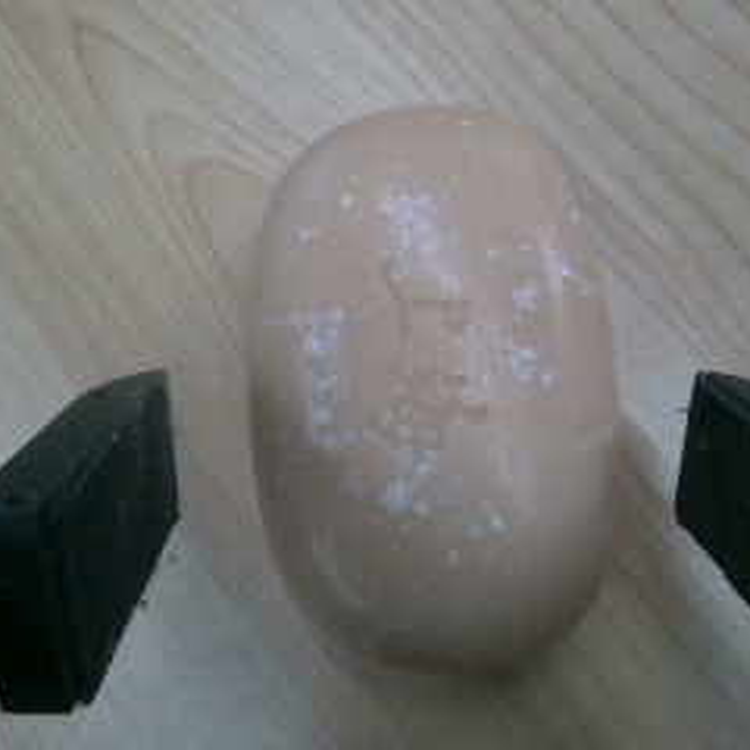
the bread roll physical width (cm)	5.6
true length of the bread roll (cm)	8.9
